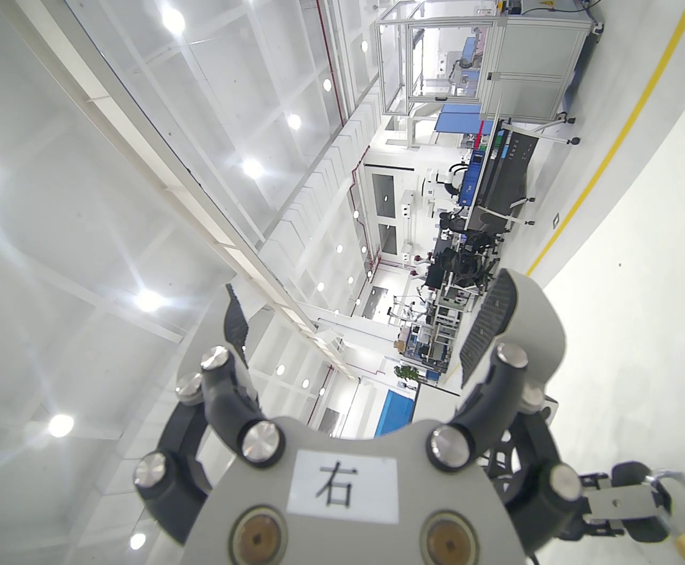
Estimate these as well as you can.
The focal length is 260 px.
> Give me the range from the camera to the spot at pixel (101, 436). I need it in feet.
Roughly 9.4 ft
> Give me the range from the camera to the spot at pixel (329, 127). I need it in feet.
Roughly 18.2 ft
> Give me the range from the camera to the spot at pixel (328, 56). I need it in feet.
Roughly 16.0 ft
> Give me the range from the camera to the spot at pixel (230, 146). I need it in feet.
Roughly 12.0 ft
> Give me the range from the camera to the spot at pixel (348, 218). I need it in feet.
Roughly 22.5 ft
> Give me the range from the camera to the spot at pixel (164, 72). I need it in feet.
Roughly 8.7 ft
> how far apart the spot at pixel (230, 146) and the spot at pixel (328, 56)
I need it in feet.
Roughly 9.8 ft
